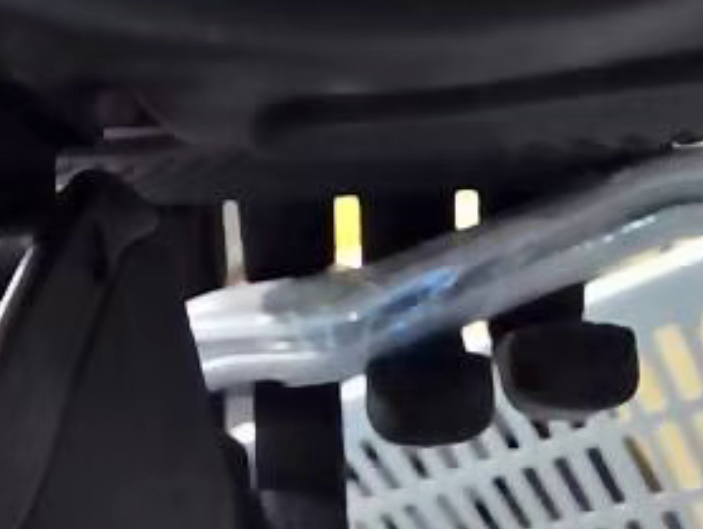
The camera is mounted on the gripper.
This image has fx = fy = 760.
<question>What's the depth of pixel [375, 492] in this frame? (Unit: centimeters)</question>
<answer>35.5 centimetres from the camera.</answer>
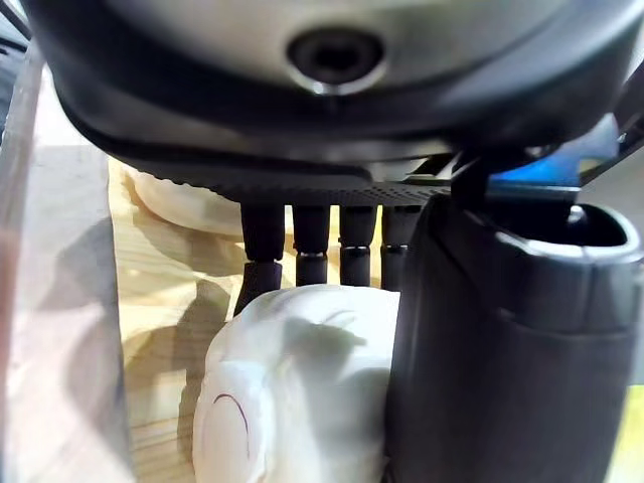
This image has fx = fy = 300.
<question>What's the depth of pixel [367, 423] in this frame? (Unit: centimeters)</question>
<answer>7.5 centimetres from the camera.</answer>
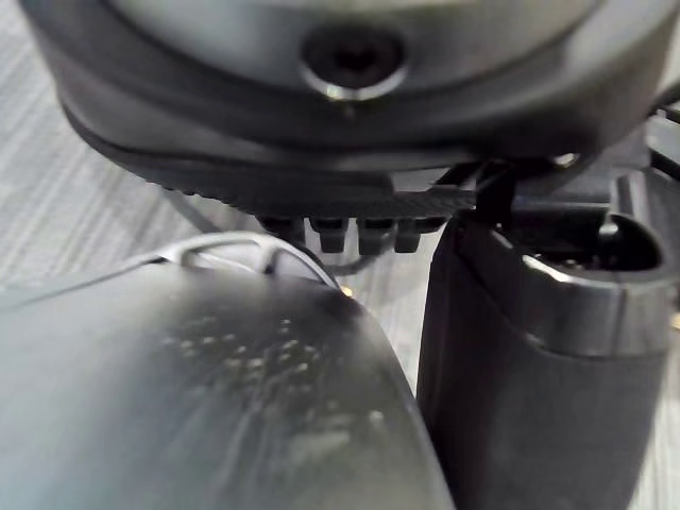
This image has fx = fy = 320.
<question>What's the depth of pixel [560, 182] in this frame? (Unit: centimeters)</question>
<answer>5.0 centimetres from the camera.</answer>
